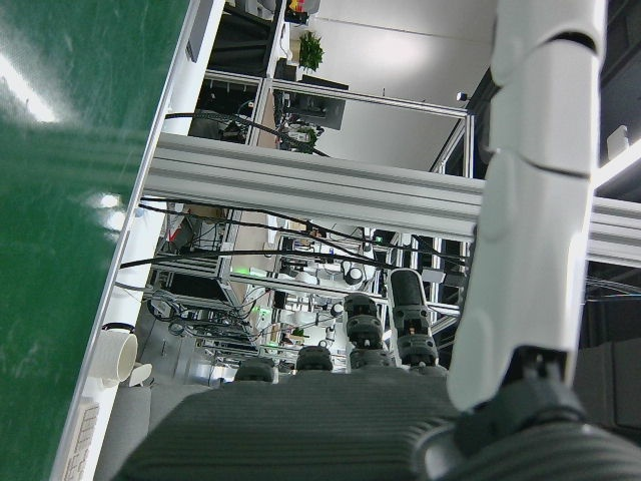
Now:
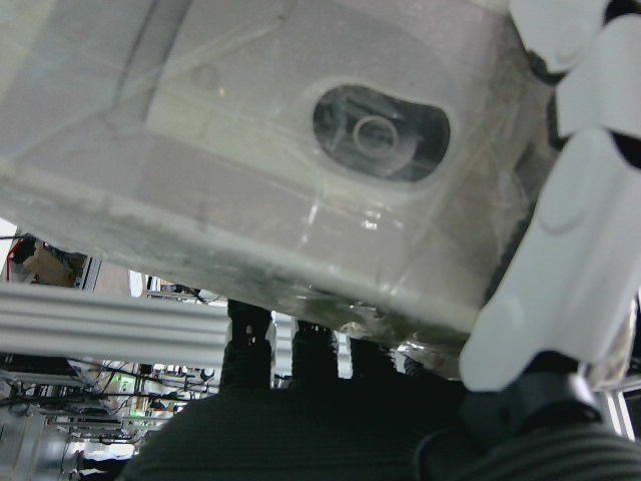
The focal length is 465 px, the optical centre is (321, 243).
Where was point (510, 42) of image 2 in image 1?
out of view
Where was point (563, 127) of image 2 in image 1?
moved
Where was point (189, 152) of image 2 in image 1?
out of view
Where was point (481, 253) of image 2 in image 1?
out of view
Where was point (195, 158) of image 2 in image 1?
out of view
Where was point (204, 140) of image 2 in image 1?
out of view
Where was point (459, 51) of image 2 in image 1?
out of view
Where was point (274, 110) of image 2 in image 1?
out of view
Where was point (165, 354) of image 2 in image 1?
[358, 212]
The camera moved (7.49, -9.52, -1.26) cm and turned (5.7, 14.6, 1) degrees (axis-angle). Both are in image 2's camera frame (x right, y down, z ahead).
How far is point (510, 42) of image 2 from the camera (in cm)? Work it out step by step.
Match in image 1: out of view, so can't triangulate
Estimated depth ≈ 12.8 cm
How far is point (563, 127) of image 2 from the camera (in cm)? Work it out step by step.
Match in image 1: it moved, so can't triangulate
Estimated depth ≈ 9.9 cm
